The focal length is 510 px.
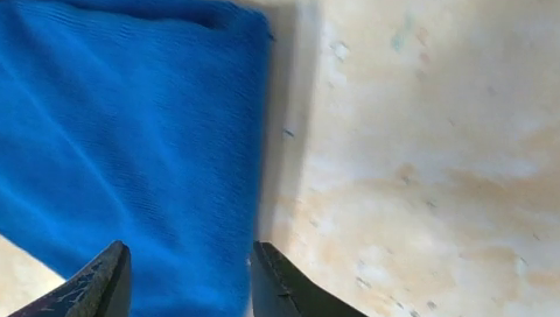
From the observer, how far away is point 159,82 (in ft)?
0.62

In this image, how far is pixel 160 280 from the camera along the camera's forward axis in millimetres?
223

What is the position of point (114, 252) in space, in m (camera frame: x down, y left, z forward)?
(0.024, 0.043, 0.126)

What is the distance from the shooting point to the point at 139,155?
210mm

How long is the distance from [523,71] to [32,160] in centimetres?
22.4

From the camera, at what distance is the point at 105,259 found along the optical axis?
119 millimetres

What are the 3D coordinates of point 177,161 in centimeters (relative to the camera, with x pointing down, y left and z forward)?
(0.1, 4.1, 19.6)

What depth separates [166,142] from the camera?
19.6 cm

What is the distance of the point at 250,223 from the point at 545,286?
97 mm

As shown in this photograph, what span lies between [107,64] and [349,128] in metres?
0.10

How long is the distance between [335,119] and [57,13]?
0.13m

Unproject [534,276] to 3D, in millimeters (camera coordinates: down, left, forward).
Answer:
(36, -75, 160)

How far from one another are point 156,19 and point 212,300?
11.7cm

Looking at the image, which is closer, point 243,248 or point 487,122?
point 487,122

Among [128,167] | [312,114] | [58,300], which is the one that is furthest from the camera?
[128,167]

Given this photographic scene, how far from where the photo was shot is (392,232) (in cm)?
17.8

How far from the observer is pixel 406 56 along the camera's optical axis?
0.520 feet

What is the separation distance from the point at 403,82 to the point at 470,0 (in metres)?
0.03

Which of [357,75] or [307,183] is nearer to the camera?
[357,75]

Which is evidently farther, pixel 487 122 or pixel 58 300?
pixel 487 122

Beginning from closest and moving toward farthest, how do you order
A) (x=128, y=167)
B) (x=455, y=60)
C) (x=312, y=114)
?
1. (x=455, y=60)
2. (x=312, y=114)
3. (x=128, y=167)

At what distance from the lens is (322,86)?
0.17 m

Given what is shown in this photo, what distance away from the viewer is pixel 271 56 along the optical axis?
179 mm
